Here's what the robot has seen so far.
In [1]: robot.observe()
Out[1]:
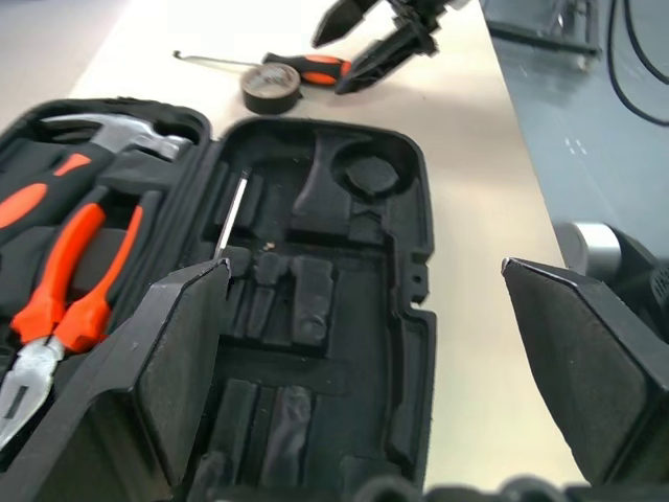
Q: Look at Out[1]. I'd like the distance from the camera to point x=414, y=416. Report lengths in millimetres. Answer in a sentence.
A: Point x=414, y=416 sits about 179 millimeters away.
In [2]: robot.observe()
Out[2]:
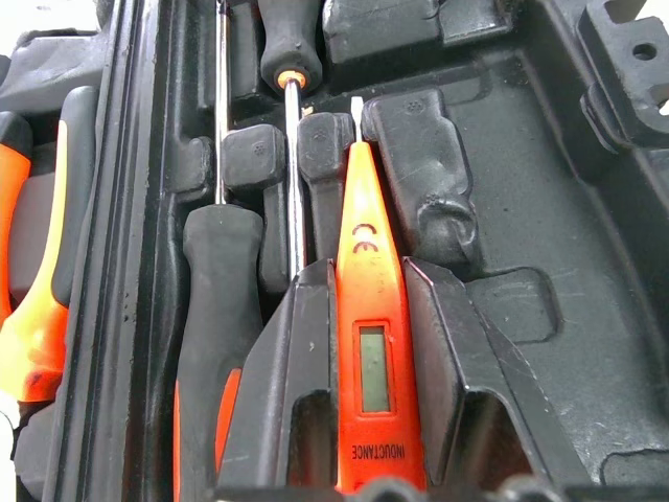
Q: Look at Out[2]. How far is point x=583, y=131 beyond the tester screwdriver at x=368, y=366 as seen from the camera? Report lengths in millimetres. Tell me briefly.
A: 22 millimeters.
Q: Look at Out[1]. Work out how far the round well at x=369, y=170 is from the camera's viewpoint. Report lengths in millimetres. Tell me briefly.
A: Roughly 279 millimeters from the viewpoint.
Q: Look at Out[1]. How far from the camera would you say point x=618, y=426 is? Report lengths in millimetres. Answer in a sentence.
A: It's about 64 millimeters away.
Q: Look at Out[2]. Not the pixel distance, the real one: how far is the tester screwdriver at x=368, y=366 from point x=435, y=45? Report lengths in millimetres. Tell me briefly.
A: Roughly 100 millimeters in a straight line.
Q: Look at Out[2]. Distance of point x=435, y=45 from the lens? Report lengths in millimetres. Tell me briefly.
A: Looks like 126 millimeters.
